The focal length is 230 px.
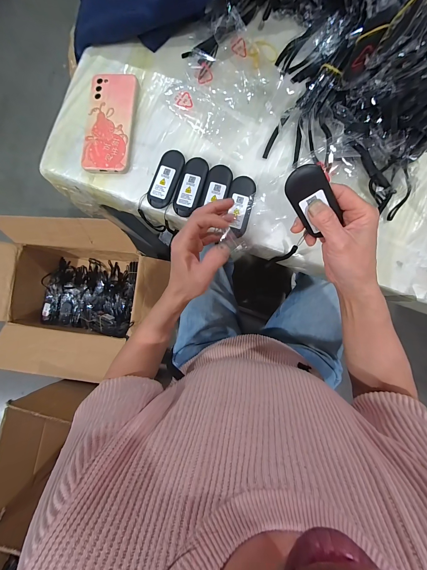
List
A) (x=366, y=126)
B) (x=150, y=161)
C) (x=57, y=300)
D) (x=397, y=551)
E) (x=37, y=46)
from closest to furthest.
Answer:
1. (x=397, y=551)
2. (x=366, y=126)
3. (x=150, y=161)
4. (x=57, y=300)
5. (x=37, y=46)

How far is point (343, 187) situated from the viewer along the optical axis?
24.0cm

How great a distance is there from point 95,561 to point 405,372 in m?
0.377

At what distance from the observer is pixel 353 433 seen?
22.9cm

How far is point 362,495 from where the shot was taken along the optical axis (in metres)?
0.174

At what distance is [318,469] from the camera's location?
0.185 m

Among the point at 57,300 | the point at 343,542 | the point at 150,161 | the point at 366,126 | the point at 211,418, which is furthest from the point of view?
the point at 57,300

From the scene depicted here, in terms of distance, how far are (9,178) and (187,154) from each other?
50.63 inches

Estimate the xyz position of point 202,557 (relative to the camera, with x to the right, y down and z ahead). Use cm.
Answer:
(-0.6, 16.2, 13.7)

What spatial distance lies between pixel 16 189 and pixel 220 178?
1301 mm

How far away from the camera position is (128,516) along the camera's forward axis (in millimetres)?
162

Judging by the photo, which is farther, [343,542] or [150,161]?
[150,161]

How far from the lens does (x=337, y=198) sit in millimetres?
245

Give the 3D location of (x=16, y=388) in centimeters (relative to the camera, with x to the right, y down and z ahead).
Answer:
(-91.5, 47.9, 107.2)

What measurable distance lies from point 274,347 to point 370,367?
0.543ft

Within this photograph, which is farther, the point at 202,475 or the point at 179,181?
the point at 179,181

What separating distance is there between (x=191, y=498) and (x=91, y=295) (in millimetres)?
886

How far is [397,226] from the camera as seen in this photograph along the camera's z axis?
0.337 m

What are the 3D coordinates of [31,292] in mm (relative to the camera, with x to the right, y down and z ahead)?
(-730, 29, 922)

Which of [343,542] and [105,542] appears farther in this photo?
[105,542]

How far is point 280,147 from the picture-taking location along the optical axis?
14.03 inches

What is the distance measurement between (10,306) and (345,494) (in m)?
1.079

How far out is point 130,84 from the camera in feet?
1.249
